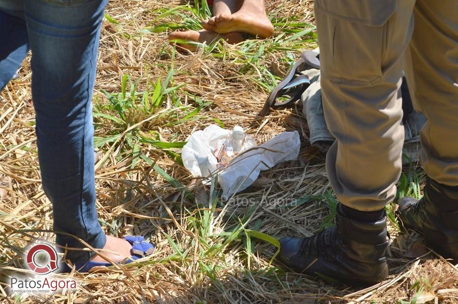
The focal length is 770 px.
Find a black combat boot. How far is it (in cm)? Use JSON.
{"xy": [341, 251], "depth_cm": 183.6}
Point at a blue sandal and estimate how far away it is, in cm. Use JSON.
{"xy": [136, 254], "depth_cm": 195.2}
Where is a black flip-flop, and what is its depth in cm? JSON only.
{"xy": [292, 83], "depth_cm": 244.7}
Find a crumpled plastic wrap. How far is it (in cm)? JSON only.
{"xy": [239, 162], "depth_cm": 221.5}
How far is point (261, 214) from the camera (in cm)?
209.4
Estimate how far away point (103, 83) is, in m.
2.60
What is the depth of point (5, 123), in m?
2.37
